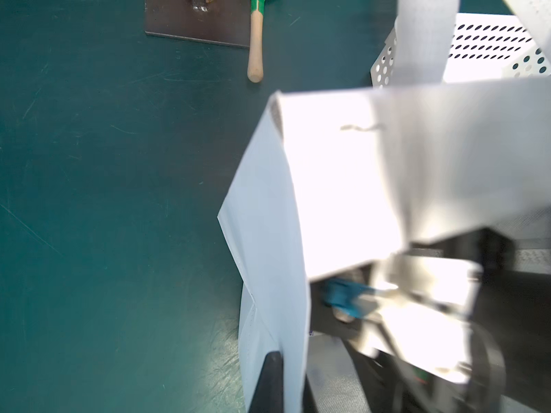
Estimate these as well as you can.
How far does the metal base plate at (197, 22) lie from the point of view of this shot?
~33.5cm

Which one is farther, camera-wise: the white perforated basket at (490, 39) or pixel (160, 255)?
the white perforated basket at (490, 39)

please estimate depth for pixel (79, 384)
~26.3cm

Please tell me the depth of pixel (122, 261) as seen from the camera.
~28.6cm

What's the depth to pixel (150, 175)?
~30.3cm

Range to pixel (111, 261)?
~28.4cm

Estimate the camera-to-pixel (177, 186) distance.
~30.6cm

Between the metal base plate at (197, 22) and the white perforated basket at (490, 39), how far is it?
~43.4cm

